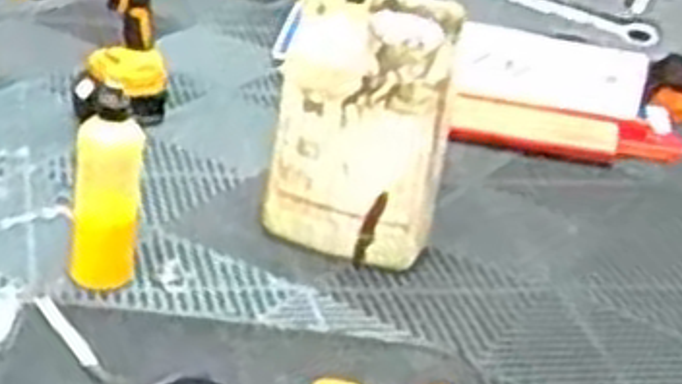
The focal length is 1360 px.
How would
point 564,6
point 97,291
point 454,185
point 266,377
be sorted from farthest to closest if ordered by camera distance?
point 564,6
point 454,185
point 97,291
point 266,377

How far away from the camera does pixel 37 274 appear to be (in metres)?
1.348

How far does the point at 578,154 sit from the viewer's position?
1.770m

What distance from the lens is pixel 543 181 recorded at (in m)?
1.657

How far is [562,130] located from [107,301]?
744 millimetres

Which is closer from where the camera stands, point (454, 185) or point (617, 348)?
point (617, 348)

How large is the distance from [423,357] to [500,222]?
0.981 ft

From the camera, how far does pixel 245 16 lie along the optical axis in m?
2.175

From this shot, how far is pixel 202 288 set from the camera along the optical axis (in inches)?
54.31

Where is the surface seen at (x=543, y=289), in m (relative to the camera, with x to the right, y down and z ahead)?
(0.211, 0.102, 1.437)

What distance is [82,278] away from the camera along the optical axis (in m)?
1.383

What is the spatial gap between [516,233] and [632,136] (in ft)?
1.180

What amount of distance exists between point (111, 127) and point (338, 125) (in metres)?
0.243

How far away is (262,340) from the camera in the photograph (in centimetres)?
129.8

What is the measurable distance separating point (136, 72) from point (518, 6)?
0.687 metres

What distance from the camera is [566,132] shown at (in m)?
1.808

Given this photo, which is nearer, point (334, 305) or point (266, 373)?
point (266, 373)

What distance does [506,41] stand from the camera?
2.078 metres

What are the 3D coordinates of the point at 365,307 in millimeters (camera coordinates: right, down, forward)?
(24, 117, 1392)

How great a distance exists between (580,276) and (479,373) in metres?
0.221

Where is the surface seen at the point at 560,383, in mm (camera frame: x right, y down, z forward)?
(208, 180, 1306)

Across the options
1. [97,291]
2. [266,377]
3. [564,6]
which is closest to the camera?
[266,377]

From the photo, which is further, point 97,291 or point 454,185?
point 454,185
